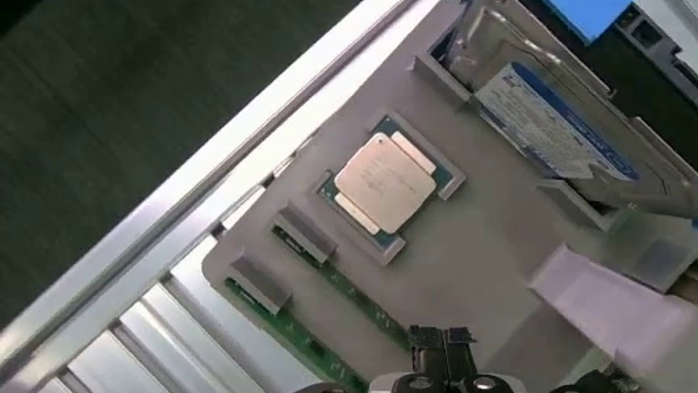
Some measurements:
If the photo is rotated 90 degrees clockwise, which ends up farther left: the CPU chip at 384,184 or the ram?
a: the ram
b: the CPU chip
-> a
With scissors working down from the picture's top, which of the ram or the CPU chip at 384,184 do they reach first?
a: the ram
b: the CPU chip
-> b
